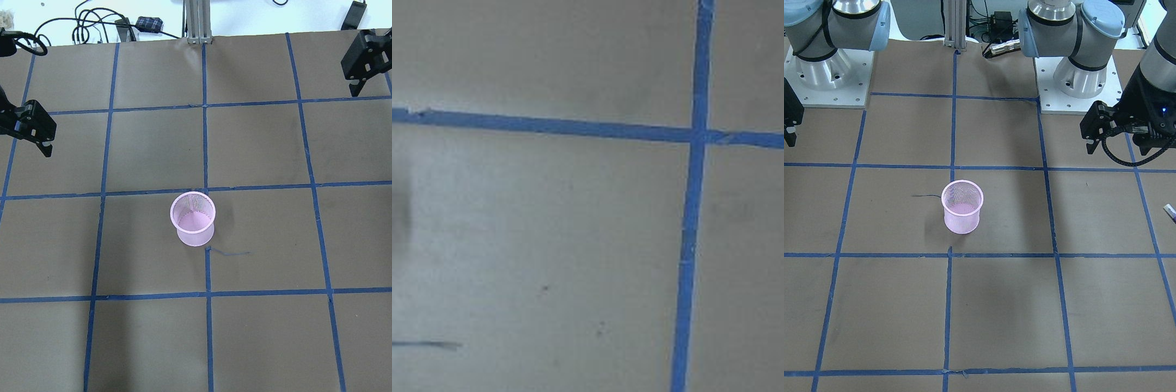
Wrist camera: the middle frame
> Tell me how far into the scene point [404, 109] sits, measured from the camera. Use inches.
20.4 inches
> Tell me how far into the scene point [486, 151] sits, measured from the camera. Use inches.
20.2 inches
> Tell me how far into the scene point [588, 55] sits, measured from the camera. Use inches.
19.4 inches
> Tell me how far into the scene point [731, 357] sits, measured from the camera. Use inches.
20.1 inches
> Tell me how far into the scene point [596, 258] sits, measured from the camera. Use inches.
20.2 inches
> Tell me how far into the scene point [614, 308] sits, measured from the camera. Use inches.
20.3 inches
